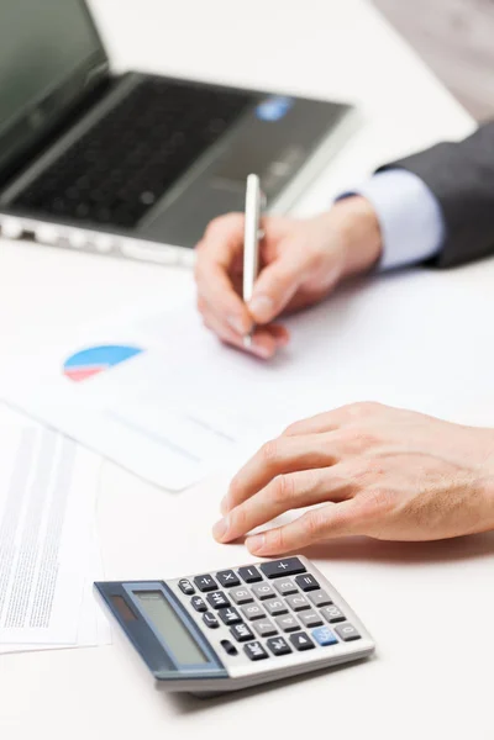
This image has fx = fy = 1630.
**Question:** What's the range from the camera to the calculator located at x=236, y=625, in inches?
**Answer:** The calculator located at x=236, y=625 sits about 33 in away.

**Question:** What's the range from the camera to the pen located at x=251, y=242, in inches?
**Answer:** The pen located at x=251, y=242 sits about 43 in away.

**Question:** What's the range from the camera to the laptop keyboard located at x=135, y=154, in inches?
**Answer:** The laptop keyboard located at x=135, y=154 sits about 49 in away.

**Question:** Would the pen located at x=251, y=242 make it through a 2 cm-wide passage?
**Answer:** Yep.

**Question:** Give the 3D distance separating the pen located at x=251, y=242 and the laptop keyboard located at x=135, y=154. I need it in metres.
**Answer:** Close to 0.20 m.

